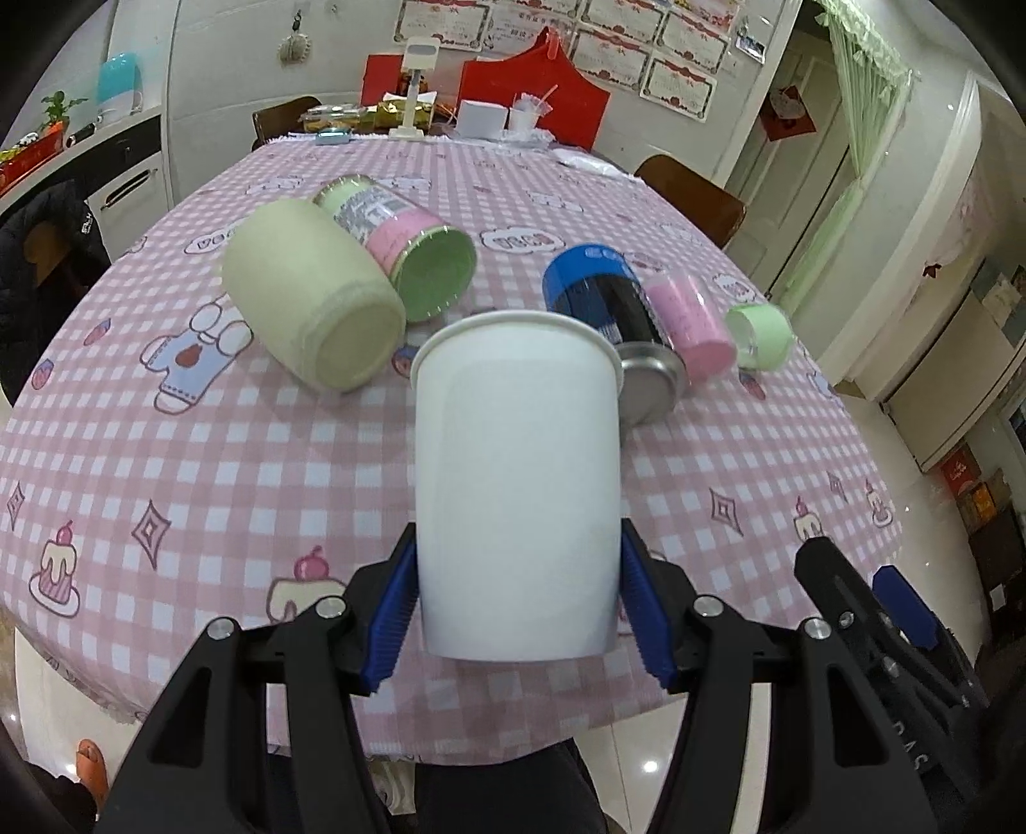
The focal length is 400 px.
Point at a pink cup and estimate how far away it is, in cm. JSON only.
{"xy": [696, 331], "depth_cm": 23.0}
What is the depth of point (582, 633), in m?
0.09
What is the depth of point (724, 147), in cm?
108.6
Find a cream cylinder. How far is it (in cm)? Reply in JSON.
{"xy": [311, 294], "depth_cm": 14.7}
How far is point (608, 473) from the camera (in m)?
0.10
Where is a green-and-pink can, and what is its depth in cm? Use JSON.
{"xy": [429, 258], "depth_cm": 20.8}
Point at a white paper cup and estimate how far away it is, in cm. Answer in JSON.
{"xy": [518, 421], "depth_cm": 9.7}
